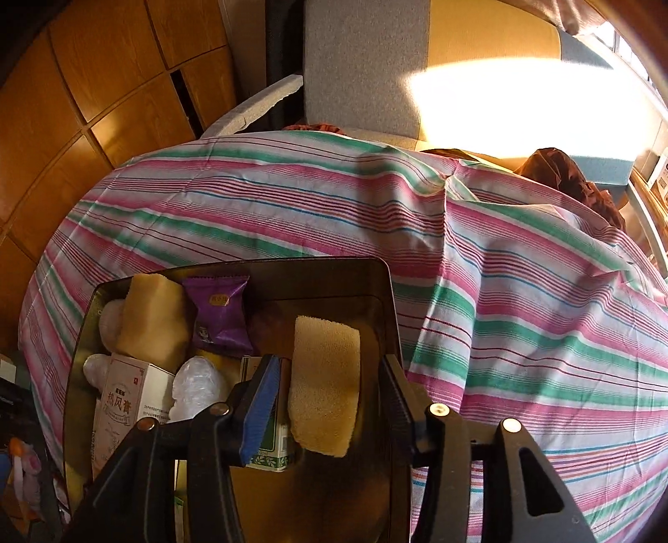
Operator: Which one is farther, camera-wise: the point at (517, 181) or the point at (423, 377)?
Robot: point at (517, 181)
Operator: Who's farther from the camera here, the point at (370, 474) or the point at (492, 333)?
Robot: point at (492, 333)
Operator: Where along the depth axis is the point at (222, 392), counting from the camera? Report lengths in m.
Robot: 0.158
